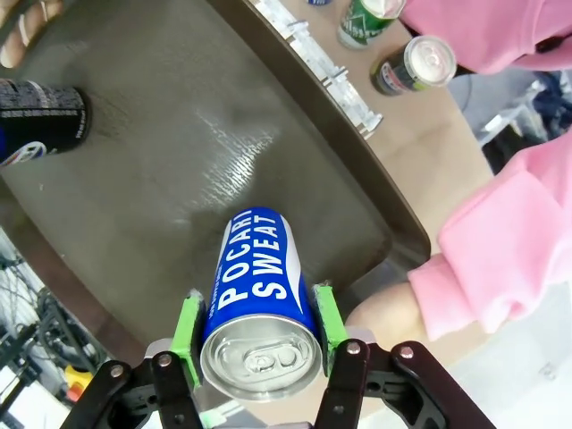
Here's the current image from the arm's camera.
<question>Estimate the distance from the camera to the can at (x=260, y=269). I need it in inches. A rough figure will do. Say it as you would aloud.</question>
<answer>six inches</answer>
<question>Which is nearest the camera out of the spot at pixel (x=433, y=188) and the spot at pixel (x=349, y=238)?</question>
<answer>the spot at pixel (x=349, y=238)</answer>
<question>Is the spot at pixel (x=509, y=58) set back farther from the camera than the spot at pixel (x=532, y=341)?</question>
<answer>no</answer>
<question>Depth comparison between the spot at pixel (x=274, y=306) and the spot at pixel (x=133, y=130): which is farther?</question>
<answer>the spot at pixel (x=133, y=130)</answer>
